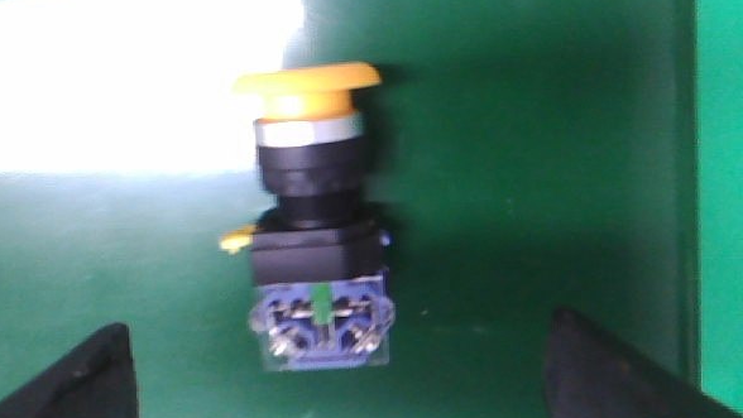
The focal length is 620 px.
- Which way in the onboard image, up or down, gets the tool pointing at the green belt at (540, 159)?
- Looks like up.
- right shift needed to reach the green belt at (540, 159)? Return a boolean.
- true
- Measure the gap from the fingertips to the button at (314, 235). In inches, please.
- I'd put it at 2.1 inches.
